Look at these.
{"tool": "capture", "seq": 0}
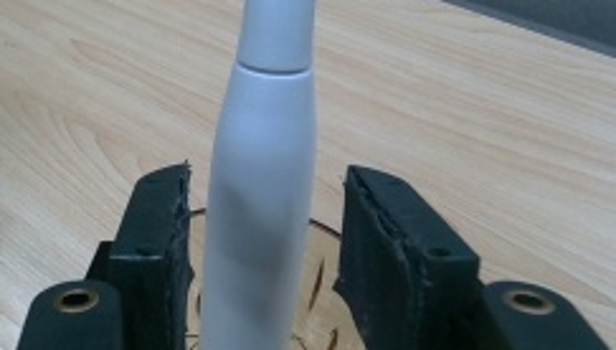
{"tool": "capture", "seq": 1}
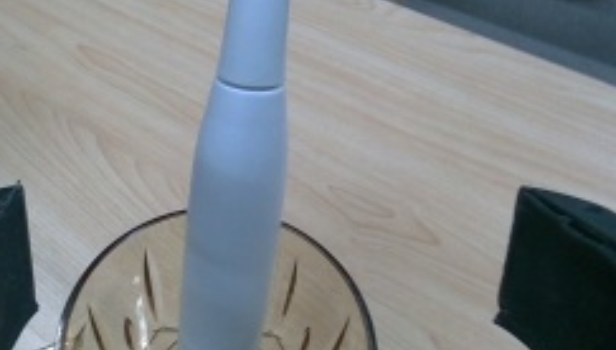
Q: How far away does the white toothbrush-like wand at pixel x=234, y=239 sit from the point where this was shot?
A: 13.3 centimetres
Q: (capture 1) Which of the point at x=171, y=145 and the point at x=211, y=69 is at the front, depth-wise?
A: the point at x=171, y=145
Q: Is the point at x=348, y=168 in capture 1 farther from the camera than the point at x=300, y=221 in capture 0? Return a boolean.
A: true
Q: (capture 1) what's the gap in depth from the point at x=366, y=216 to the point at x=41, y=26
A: 6.6 centimetres
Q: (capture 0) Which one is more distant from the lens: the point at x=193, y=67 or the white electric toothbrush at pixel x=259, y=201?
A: the point at x=193, y=67
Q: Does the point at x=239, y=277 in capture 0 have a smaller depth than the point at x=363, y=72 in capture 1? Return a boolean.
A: true
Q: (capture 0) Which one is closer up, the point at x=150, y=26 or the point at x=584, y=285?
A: the point at x=584, y=285
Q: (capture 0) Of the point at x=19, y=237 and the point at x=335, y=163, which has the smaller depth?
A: the point at x=19, y=237
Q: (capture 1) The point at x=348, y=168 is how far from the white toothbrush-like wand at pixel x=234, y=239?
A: 18.4 centimetres
